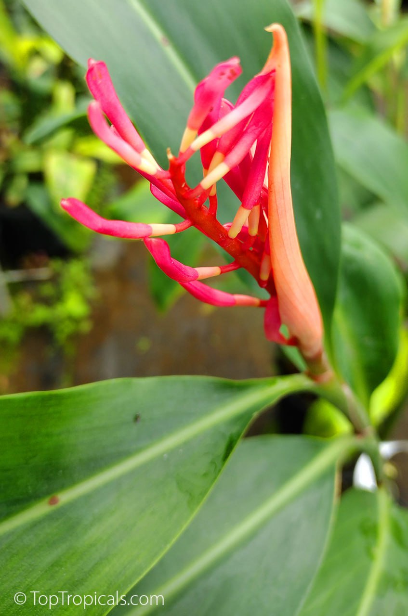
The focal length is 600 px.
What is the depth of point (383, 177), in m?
0.220
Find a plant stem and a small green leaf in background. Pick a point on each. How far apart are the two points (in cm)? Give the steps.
Plant stem: pixel (346, 404), depth ≈ 17.6 cm
Small green leaf in background: pixel (366, 314), depth ≈ 20.4 cm
Difference in the image plane ≈ 2.9 cm
Depth difference = 20.4 − 17.6 = 2.8 cm
Total distance = √(difference in the image plane² + depth difference²) = √(2.9² + 2.8²) = 4.0 cm
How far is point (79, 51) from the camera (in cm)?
13.1
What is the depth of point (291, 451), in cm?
19.0
